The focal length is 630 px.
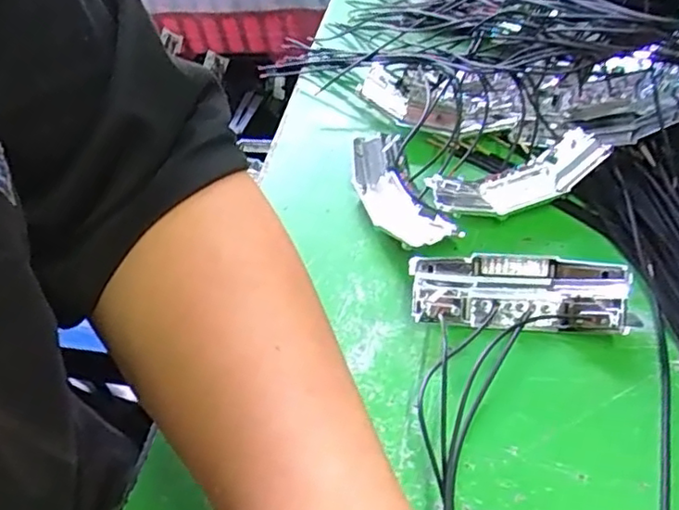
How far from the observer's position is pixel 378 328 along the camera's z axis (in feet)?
1.03

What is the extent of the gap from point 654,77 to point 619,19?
39 mm

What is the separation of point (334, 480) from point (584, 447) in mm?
142

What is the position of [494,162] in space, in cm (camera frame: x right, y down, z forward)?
(9.5, -5.7, 38.9)

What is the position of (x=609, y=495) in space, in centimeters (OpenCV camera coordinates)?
(10.5, 9.4, 24.8)

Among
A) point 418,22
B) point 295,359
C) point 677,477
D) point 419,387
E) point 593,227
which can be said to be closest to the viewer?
point 295,359

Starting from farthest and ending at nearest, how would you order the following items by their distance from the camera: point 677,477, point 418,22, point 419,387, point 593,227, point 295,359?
point 418,22
point 593,227
point 419,387
point 677,477
point 295,359

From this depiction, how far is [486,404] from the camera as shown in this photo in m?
0.28

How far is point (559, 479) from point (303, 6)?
728 mm

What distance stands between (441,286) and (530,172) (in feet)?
0.33

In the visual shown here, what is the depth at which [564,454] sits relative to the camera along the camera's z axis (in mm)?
260

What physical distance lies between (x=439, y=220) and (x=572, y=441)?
0.13 meters

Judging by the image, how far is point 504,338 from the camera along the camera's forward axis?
0.30 metres

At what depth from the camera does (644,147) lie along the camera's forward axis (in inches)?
14.02

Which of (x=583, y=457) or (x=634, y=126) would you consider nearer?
(x=583, y=457)

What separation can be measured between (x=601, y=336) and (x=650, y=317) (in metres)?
0.03

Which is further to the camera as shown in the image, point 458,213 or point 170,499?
point 458,213

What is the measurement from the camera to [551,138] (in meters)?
0.38

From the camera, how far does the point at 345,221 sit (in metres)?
0.37

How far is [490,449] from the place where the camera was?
0.27 meters

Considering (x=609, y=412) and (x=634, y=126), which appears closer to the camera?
(x=609, y=412)

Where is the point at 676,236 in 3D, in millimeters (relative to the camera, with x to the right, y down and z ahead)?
(169, -9, 318)

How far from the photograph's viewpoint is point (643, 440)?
25.9cm
